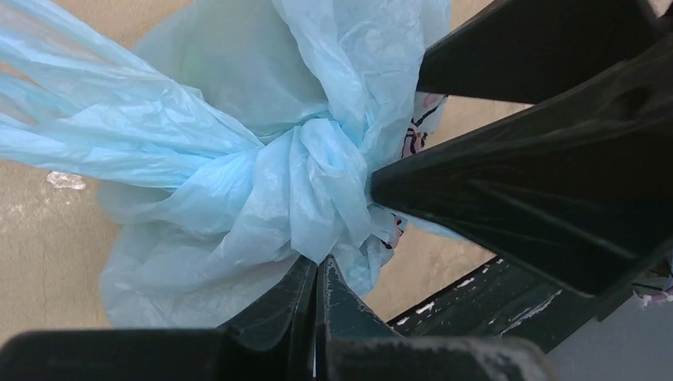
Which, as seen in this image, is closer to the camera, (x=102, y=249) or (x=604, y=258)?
(x=604, y=258)

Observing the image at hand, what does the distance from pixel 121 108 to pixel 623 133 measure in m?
0.149

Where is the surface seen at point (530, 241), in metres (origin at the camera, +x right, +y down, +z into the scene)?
(0.058, 0.015, 0.109)

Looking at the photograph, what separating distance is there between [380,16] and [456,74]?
0.048 metres

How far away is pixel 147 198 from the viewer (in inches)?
5.70

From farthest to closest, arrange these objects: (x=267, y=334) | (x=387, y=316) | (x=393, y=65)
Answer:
(x=387, y=316) > (x=393, y=65) > (x=267, y=334)

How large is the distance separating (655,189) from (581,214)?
0.017 m

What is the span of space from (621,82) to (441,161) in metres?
0.045

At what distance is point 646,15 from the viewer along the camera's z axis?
124mm

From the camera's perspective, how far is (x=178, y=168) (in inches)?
5.14

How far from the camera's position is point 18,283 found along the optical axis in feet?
0.638

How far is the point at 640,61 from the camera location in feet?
0.256

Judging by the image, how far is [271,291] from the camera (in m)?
0.098

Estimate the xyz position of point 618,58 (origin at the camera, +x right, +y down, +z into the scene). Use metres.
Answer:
(0.107, -0.050, 0.139)

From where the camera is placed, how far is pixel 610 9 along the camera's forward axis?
137 mm

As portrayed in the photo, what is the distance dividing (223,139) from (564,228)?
11.4cm

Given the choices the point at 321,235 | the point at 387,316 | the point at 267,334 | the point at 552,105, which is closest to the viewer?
the point at 267,334

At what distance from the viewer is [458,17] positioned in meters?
0.310

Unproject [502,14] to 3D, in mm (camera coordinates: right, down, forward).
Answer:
(67, -70, 147)

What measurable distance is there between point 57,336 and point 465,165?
98mm

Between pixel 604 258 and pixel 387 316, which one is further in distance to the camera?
pixel 387 316

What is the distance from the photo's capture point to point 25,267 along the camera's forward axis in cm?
19.6

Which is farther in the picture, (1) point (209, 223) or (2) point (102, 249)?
(2) point (102, 249)
